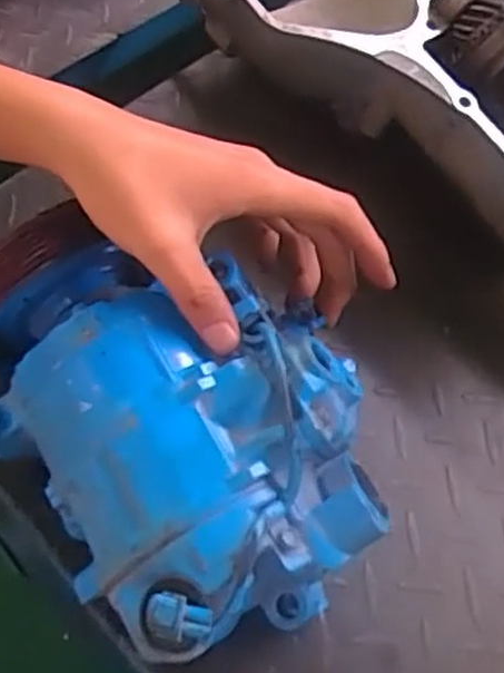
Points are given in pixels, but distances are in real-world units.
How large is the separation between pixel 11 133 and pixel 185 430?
6.41 inches

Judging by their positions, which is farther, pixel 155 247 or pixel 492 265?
pixel 492 265

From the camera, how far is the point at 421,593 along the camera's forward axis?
1.532 ft

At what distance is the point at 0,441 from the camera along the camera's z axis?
40.9 centimetres

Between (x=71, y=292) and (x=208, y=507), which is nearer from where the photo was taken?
(x=208, y=507)

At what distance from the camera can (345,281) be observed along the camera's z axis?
413 millimetres

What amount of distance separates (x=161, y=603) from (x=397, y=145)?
355 millimetres

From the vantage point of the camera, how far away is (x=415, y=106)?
1.692 feet

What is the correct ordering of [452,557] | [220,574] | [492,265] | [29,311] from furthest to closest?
[492,265]
[452,557]
[29,311]
[220,574]

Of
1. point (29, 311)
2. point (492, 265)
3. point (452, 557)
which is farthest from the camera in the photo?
point (492, 265)

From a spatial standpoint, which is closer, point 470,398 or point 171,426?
point 171,426

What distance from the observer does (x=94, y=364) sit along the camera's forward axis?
375 millimetres

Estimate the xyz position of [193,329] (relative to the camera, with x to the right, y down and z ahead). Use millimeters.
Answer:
(-28, -4, 385)

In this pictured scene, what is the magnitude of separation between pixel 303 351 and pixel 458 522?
0.177m

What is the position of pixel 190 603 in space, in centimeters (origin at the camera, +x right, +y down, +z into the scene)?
(-2.6, 10.6, 34.8)

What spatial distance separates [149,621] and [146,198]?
0.581ft

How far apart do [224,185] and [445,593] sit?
0.836ft

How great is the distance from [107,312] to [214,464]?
8.6 cm

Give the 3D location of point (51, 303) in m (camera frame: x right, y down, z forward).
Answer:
(-0.103, -0.017, 0.415)

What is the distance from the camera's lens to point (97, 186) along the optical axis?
0.366 metres

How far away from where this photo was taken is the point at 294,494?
36.2cm

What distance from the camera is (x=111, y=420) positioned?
36.8 centimetres

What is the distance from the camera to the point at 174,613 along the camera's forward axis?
13.73 inches
